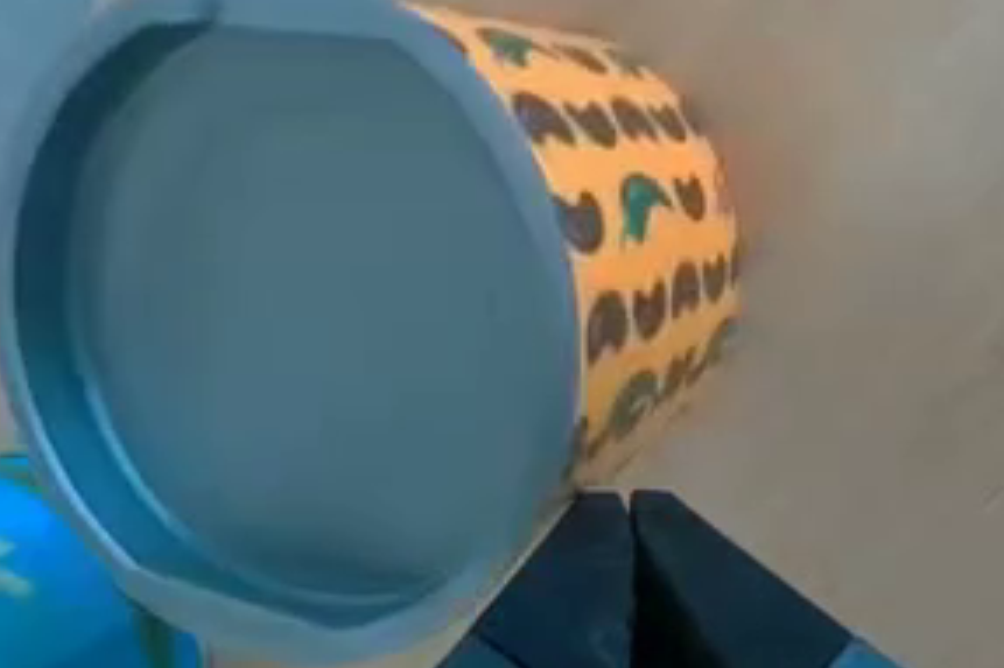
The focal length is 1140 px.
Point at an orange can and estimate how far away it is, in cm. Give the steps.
Location: (383, 299)
Opposite edges: (274, 654), (434, 9)
Apparent span = √((434 - 274)² + (654 - 9)²) = 665 px
Real span ≈ 6.7 cm
Distance from the camera = focal length × real span / apparent span = 1140 × 6.7 / 665 = 11.5 cm
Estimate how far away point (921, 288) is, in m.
0.131
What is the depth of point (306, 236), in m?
0.115
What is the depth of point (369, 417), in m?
0.117
